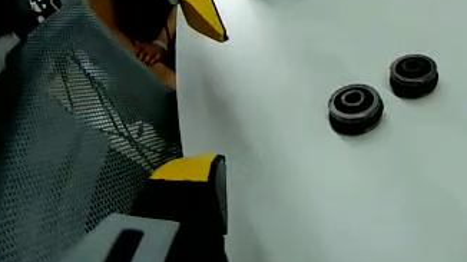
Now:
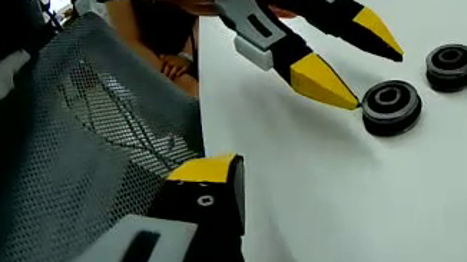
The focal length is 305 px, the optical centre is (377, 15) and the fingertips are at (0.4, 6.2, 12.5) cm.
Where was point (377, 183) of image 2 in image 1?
[342, 181]
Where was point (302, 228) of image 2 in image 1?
[271, 218]
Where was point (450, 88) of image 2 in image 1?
[411, 94]
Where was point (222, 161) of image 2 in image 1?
[204, 159]
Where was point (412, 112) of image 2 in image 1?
[374, 114]
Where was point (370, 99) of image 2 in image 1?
[336, 100]
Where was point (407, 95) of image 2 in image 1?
[370, 98]
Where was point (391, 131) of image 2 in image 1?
[354, 130]
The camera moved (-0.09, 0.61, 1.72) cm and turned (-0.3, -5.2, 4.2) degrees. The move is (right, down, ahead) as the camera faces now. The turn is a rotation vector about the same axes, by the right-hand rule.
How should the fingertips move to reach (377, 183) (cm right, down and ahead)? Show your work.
In image 1: (342, 181)
Lens distortion: too large to triangulate
Depth by eye ≈ 16.8 cm
Right of the camera ≈ 0.0 cm
Down from the camera ≈ 10.4 cm
Offset = (right, down, depth) − fingertips = (0.0, 10.4, 16.8) − (0.4, 6.2, 12.5) = (-0.4, 4.2, 4.3) cm
Between the fingers? no
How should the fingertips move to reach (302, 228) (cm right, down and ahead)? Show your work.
In image 1: (271, 218)
Lens distortion: too large to triangulate
Depth by eye ≈ 14.5 cm
Right of the camera ≈ -4.4 cm
Down from the camera ≈ 12.6 cm
Offset = (right, down, depth) − fingertips = (-4.4, 12.6, 14.5) − (0.4, 6.2, 12.5) = (-4.8, 6.4, 2.0) cm
Between the fingers? no
